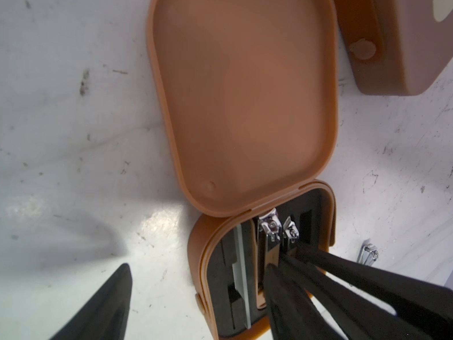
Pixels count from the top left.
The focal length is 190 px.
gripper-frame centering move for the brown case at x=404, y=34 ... 11.2 centimetres to the right and 10.0 centimetres up
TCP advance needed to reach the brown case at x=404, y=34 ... 6.3 centimetres
